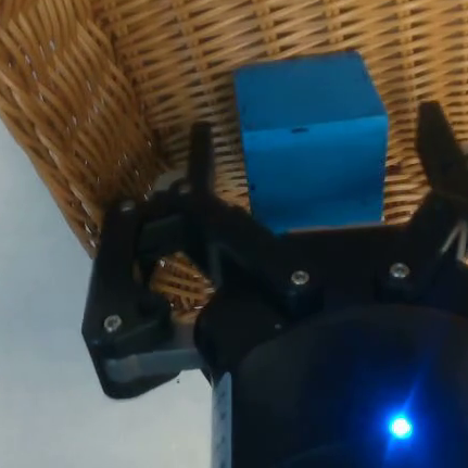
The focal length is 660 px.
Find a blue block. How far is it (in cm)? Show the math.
Location: (311, 163)
Edges: (243, 153), (386, 134)
Apparent size = sqrt((386 - 243)^2 + (153 - 134)^2) = 144 px
Actual size ≈ 5.0 cm
Depth = focal length * actual size / apparent size = 660 * 5.0 / 144 = 22.9 cm
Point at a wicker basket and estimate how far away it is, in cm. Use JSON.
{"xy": [38, 88], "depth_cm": 22.8}
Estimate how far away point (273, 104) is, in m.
0.241
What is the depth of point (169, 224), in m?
0.176
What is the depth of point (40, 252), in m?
0.358
